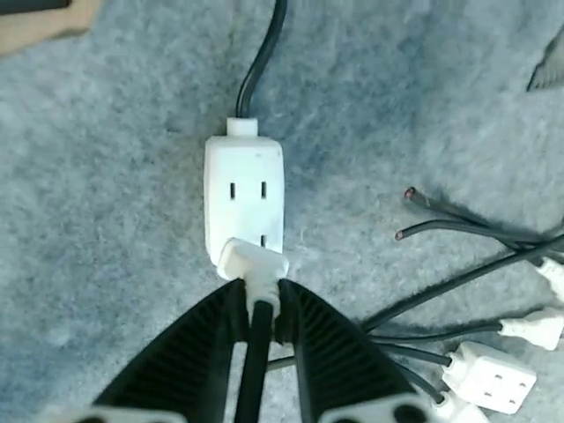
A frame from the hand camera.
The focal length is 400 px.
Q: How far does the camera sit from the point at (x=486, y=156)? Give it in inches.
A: 7.8 in.
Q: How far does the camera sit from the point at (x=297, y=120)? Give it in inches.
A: 6.5 in.
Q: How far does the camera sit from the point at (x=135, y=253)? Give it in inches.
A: 6.4 in.
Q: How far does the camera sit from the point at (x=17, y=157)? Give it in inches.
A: 5.5 in.
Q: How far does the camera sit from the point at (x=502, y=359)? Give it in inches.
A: 8.9 in.
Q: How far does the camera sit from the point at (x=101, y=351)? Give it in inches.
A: 6.8 in.
